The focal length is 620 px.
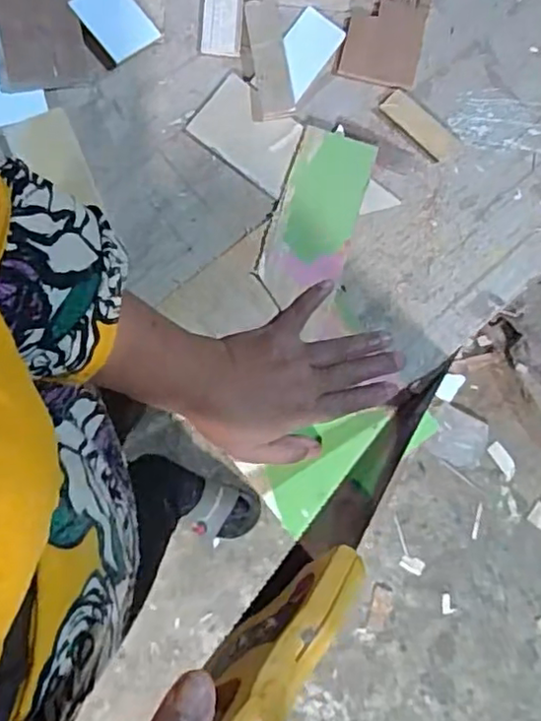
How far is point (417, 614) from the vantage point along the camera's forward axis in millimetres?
1211

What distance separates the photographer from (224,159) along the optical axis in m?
0.493

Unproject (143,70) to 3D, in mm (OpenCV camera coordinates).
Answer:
(-108, -248, 492)

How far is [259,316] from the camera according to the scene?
49.8 cm

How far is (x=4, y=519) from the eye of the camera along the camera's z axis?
0.746 feet

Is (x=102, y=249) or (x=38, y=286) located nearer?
(x=38, y=286)

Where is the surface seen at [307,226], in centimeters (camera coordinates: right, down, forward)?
(3.1, -11.3, 49.4)

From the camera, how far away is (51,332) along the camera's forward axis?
0.341 metres

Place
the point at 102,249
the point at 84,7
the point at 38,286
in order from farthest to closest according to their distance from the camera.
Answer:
the point at 84,7
the point at 102,249
the point at 38,286

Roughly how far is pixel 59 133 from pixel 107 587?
0.331 meters

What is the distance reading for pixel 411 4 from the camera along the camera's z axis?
0.491 m

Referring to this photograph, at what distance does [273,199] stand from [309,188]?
0.031 meters

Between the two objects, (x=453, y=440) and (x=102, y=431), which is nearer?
(x=102, y=431)

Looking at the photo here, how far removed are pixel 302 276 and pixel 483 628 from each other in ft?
3.138

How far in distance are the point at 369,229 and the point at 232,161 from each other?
12.7 centimetres

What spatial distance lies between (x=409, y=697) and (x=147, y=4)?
1.196m

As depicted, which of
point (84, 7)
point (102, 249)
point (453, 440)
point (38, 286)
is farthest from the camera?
point (453, 440)

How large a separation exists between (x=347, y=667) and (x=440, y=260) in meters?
0.935

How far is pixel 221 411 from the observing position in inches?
17.93

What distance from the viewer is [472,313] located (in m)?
0.510

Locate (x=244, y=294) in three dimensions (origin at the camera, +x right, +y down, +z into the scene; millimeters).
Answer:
(-21, -57, 499)

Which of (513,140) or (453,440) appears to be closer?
(513,140)

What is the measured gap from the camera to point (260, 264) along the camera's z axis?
0.497 m
